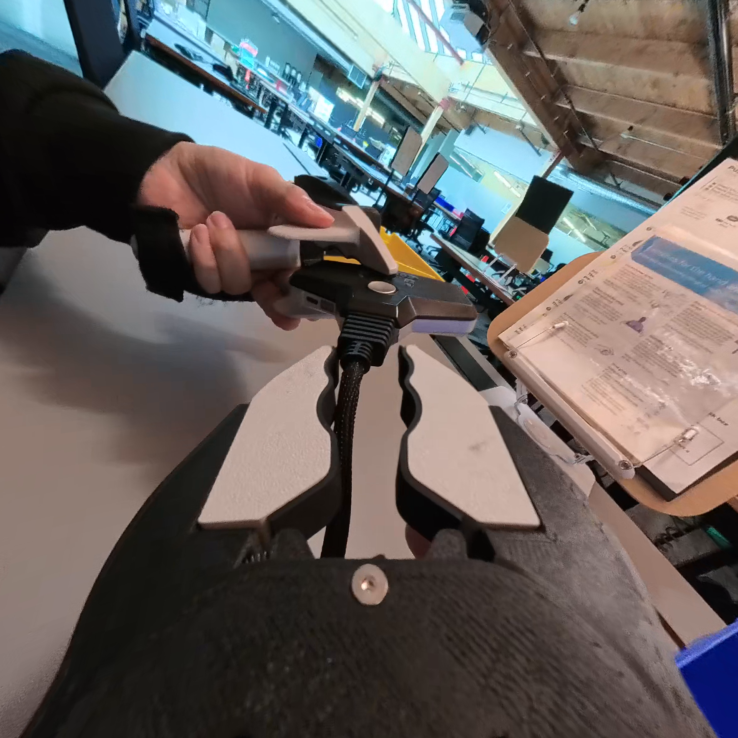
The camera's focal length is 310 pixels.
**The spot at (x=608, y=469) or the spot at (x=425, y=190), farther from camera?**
The spot at (x=425, y=190).

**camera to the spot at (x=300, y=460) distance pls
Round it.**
About 8 cm.

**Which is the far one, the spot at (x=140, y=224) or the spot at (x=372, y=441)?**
The spot at (x=372, y=441).

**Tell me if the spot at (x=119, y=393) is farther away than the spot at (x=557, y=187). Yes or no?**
No.

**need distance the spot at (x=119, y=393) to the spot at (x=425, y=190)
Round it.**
About 342 cm.

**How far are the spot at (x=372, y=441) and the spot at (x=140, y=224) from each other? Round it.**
About 26 cm.

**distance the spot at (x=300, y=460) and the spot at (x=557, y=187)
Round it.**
About 216 cm.

